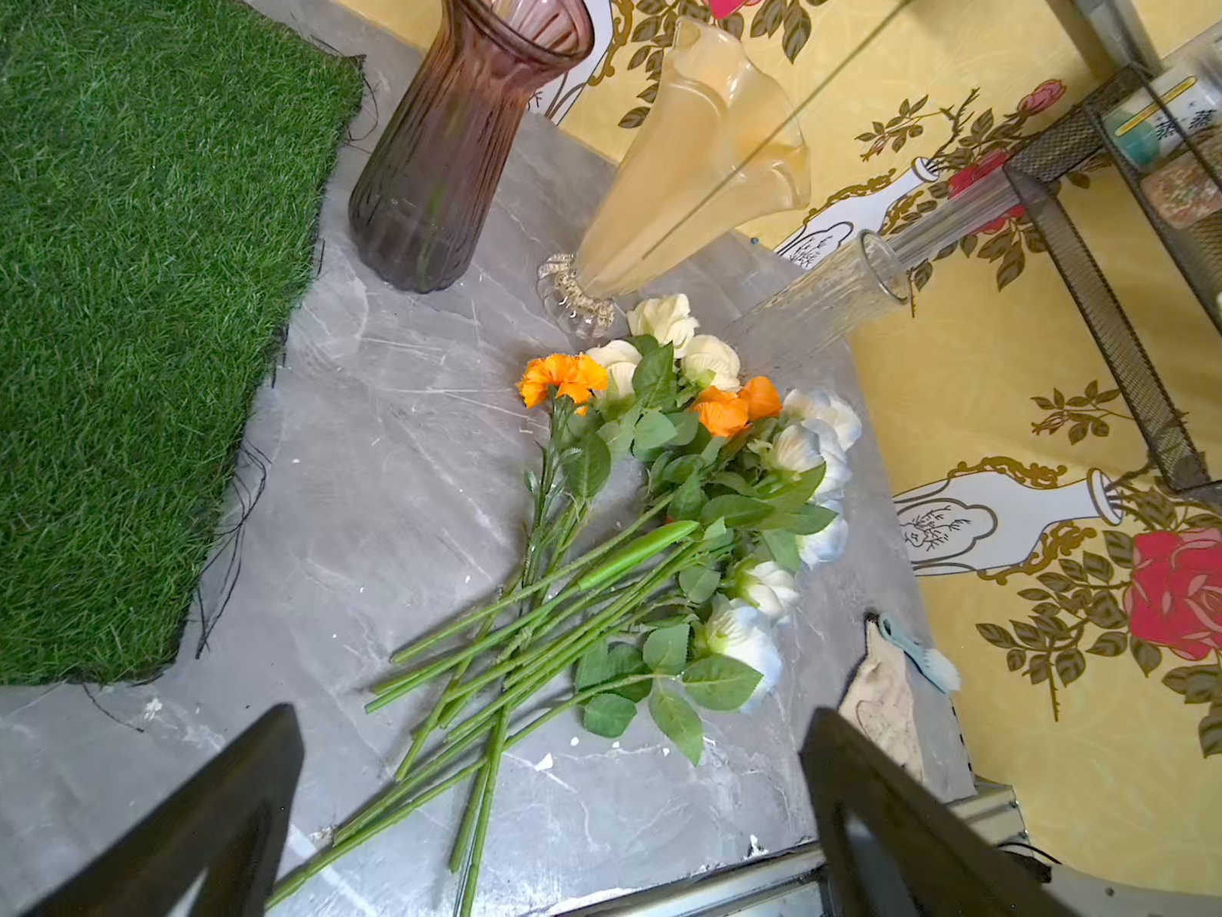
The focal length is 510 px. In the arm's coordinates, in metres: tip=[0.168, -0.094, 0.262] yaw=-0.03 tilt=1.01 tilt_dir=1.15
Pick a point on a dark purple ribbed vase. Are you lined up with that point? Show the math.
Dark purple ribbed vase: at (430, 176)
Where the gripper would land if it went straight down: (316, 709)
Error right in the picture ≈ 0.005 m
Error up in the picture ≈ 0.302 m
Picture right, in the arm's axes = (cos(yaw), sin(yaw)) = (cos(-0.03), sin(-0.03)) = (1.000, -0.030)
Picture up, in the arm's axes = (-sin(yaw), cos(yaw)) = (0.030, 1.000)
Move = error right · picture right + error up · picture up = 0.005 · (1.000, -0.030) + 0.302 · (0.030, 1.000) = (0.014, 0.302) m
New position = tip + move = (0.168, -0.094) + (0.014, 0.302) = (0.182, 0.208) m
Length of the move = √(0.014² + 0.302²) = 0.302 m
Lined up (within 0.02 m)? 0.302 ≥ 0.02, so no
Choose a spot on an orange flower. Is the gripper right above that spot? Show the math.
Orange flower: at (563, 371)
Where the gripper would land if it went straight down: (316, 709)
Error right in the picture ≈ 0.145 m
Error up in the picture ≈ 0.235 m
Picture right, in the arm's axes = (cos(yaw), sin(yaw)) = (cos(-0.03), sin(-0.03)) = (1.000, -0.030)
Picture up, in the arm's axes = (-sin(yaw), cos(yaw)) = (0.030, 1.000)
Move = error right · picture right + error up · picture up = 0.145 · (1.000, -0.030) + 0.235 · (0.030, 1.000) = (0.152, 0.231) m
New position = tip + move = (0.168, -0.094) + (0.152, 0.231) = (0.320, 0.137) m
Length of the move = √(0.152² + 0.231²) = 0.277 m
Lined up (within 0.02 m)? 0.277 ≥ 0.02, so no
